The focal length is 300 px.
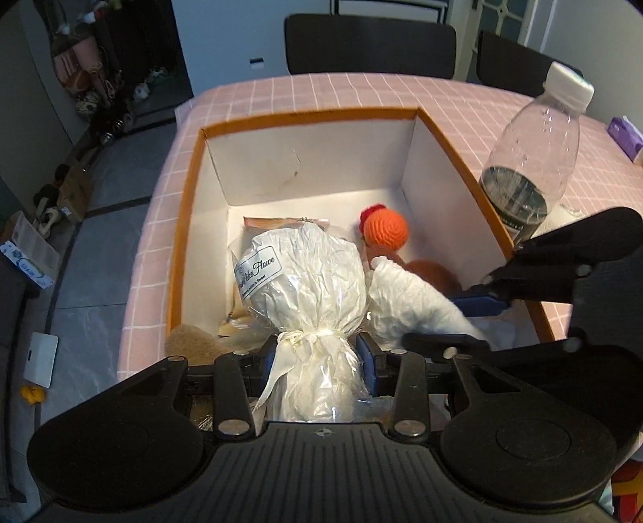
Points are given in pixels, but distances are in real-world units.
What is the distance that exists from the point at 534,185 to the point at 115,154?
2295 mm

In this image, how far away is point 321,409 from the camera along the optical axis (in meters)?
0.112

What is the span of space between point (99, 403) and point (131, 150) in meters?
2.186

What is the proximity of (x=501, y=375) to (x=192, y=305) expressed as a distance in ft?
0.570

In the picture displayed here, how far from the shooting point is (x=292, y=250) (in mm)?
142

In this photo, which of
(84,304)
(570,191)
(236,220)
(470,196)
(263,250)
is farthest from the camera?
(84,304)

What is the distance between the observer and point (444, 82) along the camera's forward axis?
55.5 centimetres

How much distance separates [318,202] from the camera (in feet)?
1.106

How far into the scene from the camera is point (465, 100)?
1.680ft

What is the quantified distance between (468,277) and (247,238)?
21.4 cm

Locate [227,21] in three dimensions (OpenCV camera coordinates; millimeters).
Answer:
(-578, -1428, 1219)

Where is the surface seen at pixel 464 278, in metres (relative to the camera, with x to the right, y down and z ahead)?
(0.112, 0.008, 0.228)

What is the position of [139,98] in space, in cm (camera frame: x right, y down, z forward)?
(-172.9, -156.0, 202.1)

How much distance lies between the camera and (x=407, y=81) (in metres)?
0.540

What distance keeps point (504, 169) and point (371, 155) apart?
0.163m

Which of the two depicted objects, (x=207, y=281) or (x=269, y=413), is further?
(x=207, y=281)

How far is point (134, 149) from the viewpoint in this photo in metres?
1.616

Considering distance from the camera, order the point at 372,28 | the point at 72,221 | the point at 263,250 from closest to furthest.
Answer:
the point at 263,250 < the point at 372,28 < the point at 72,221

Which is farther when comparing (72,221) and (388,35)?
(72,221)

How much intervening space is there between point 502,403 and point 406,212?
28.5 centimetres

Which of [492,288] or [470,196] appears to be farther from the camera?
[470,196]

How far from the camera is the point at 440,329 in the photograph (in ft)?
0.505

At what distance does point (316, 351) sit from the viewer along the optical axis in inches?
4.96
